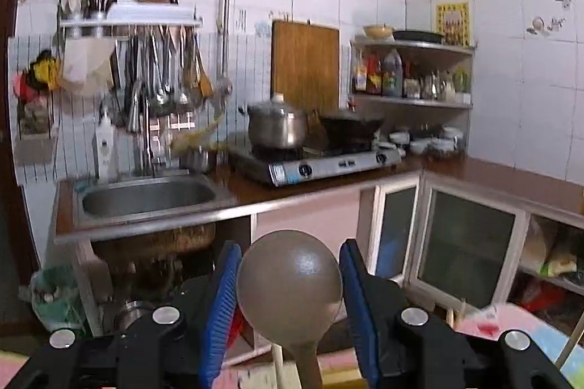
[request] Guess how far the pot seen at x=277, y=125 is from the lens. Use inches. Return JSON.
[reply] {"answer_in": 51.8}
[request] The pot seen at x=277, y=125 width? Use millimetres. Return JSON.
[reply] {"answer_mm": 233}
